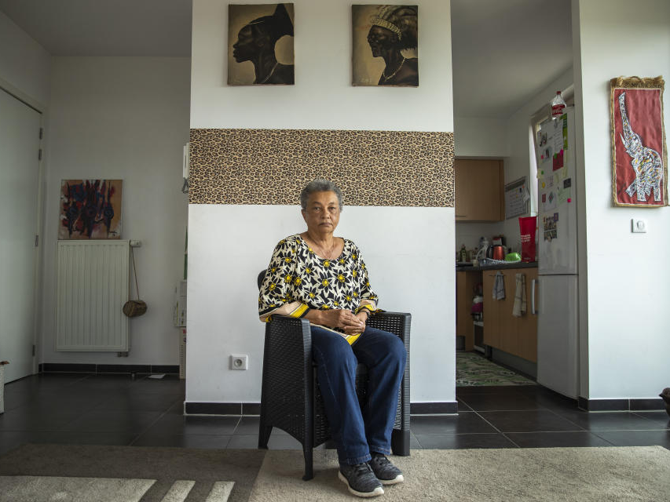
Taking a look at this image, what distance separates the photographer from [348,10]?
3065mm

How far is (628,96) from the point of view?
3.08m

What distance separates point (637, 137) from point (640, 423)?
1.74m

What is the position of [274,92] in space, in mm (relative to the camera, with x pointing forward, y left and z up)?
(3028, 378, 990)

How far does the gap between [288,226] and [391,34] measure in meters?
1.37

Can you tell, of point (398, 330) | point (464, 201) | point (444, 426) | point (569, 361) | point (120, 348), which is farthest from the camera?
point (464, 201)

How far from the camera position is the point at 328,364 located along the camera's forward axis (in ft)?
6.18

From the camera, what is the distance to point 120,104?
14.4 feet

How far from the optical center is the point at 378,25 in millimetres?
3036

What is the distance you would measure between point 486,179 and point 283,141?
4.07 metres

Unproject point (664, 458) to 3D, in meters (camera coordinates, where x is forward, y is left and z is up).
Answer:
(2.12, -1.44, -0.91)

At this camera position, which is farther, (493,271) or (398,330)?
(493,271)

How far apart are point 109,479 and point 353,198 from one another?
6.29 feet

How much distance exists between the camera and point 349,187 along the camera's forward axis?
2979 mm

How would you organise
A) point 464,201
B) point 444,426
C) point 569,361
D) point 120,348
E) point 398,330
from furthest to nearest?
1. point 464,201
2. point 120,348
3. point 569,361
4. point 444,426
5. point 398,330

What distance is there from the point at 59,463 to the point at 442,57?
3.00m

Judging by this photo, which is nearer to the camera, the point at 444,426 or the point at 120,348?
the point at 444,426

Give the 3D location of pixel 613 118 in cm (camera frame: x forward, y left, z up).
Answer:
(307, -177, 84)

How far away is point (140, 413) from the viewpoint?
291cm

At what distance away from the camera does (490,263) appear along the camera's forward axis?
499 centimetres

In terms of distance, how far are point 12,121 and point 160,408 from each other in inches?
104

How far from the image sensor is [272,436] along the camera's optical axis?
98.2 inches

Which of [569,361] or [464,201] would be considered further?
[464,201]
